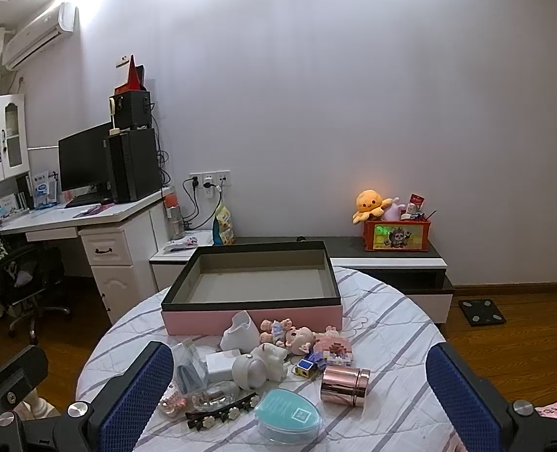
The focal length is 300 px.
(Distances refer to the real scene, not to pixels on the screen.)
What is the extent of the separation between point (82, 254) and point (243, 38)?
190.9 cm

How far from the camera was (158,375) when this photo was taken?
92 millimetres

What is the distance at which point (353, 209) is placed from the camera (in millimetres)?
1629

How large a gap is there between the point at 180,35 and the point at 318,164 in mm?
1141

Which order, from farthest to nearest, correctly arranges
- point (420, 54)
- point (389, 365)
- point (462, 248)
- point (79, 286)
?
point (79, 286) > point (462, 248) > point (420, 54) > point (389, 365)

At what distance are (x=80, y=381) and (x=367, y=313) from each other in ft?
1.571

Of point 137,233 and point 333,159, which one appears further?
point 333,159

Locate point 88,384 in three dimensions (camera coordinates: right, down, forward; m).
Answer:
(-0.284, 0.219, 0.331)

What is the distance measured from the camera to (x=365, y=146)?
4.983ft

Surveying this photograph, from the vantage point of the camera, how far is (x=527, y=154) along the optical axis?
1.336 metres

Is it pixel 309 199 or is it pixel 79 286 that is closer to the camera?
pixel 309 199

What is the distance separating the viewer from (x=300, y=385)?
34.0 cm

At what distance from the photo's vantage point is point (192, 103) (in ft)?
5.180

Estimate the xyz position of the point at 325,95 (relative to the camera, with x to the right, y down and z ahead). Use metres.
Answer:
(0.236, -0.693, 1.470)

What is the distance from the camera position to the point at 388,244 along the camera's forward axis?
1430 mm

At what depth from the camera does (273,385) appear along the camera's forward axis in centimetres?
34.2

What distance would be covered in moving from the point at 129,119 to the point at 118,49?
69.2cm
